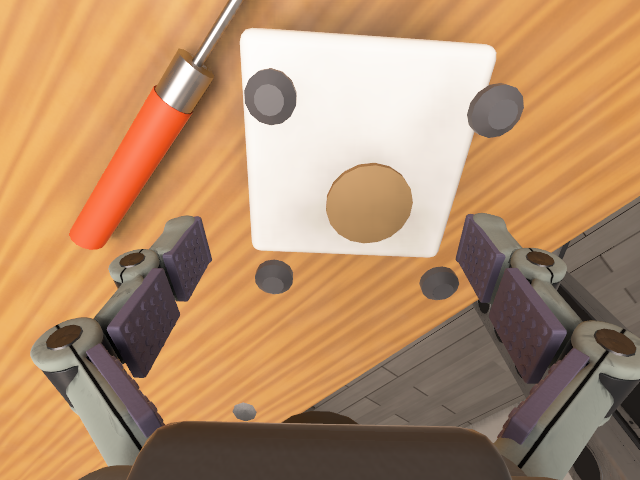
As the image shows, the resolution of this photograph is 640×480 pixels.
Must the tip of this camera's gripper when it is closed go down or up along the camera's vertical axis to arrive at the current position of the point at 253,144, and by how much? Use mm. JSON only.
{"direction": "up", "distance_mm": 48}

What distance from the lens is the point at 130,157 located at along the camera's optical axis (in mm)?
237

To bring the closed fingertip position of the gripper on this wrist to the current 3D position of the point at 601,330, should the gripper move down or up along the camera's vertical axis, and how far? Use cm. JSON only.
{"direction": "down", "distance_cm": 2.3}

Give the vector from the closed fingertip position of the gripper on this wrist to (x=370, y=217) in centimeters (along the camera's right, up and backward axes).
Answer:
(1.6, 0.8, 0.2)

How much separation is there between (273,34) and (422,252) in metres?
0.145

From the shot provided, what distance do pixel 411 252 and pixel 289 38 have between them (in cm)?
13.5

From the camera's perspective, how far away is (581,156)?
26.9cm

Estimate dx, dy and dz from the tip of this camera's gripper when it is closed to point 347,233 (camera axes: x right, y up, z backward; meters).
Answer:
(0.007, 0.001, -0.003)

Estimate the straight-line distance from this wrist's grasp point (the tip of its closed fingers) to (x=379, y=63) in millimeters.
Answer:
84

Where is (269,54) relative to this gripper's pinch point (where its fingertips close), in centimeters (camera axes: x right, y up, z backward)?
(-2.8, 8.2, -0.9)

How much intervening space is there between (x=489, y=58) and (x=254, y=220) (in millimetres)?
144

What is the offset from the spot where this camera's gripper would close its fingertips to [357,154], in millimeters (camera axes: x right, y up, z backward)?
(15, 44, -34)

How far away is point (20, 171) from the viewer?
0.887 feet

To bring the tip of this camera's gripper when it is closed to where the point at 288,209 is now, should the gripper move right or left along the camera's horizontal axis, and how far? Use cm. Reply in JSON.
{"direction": "left", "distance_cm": 2.3}

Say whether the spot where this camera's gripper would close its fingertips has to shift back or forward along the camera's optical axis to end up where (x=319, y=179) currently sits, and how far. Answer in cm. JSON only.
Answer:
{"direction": "forward", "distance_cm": 4.2}

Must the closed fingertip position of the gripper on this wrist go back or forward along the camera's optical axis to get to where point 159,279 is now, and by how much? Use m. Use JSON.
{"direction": "back", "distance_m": 0.035}

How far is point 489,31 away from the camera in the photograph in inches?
8.75

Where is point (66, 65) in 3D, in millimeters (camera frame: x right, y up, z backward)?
(-176, 121, -230)

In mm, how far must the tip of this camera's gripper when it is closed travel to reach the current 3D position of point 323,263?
185

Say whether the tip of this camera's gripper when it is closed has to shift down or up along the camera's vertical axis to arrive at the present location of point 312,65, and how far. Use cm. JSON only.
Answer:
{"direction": "up", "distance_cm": 7.9}
